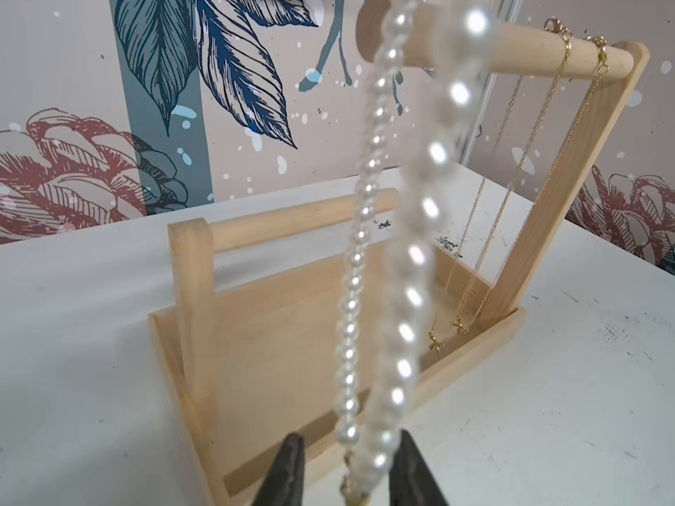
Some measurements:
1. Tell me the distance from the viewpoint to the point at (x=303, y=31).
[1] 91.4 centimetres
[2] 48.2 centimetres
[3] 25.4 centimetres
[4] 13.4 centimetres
[2]
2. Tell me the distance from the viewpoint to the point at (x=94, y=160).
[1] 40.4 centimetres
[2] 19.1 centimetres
[1]
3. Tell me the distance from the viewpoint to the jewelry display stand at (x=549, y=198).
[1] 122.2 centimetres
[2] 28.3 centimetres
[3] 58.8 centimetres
[2]
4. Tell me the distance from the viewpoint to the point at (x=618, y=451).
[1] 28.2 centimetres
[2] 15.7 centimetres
[1]
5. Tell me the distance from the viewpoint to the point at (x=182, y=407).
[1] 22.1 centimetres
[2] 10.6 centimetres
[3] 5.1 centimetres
[1]
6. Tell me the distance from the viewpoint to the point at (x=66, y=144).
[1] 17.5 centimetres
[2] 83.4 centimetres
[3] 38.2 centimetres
[3]
